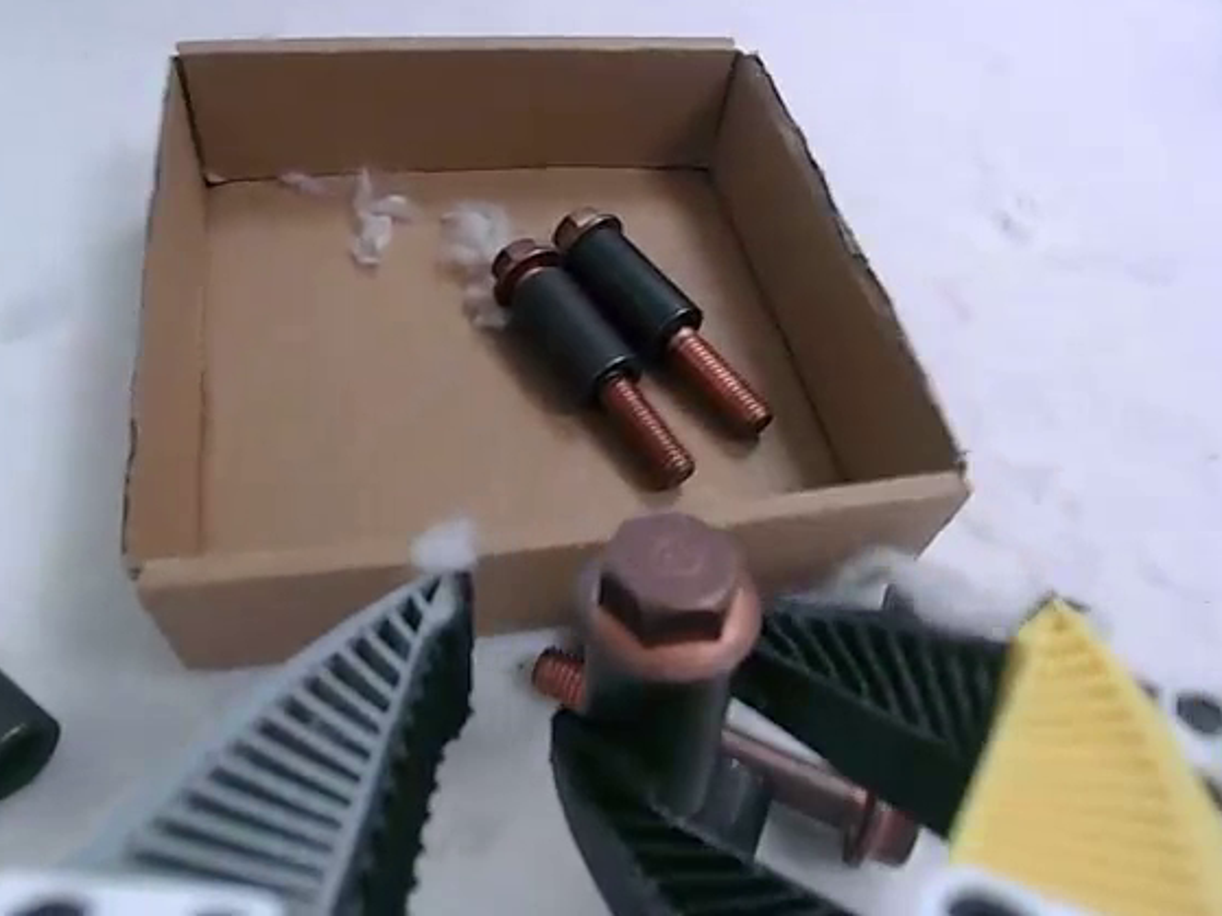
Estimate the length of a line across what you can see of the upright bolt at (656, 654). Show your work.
True size ≈ 1.7 cm
Endpoints: (583, 631), (729, 678)
Size in the image = sqrt((729 - 583)^2 + (678 - 631)^2) = 153 px
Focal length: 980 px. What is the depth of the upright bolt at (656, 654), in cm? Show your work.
Distance from the camera = focal length * true size / size in the image = 980 * 1.7 / 153 = 10.9 cm
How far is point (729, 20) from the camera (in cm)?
36.4
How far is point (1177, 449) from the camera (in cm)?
24.8
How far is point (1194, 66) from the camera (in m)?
0.350
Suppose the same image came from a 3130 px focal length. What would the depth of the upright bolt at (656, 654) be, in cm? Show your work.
Distance from the camera = focal length * true size / size in the image = 3130 * 1.7 / 153 = 34.8 cm
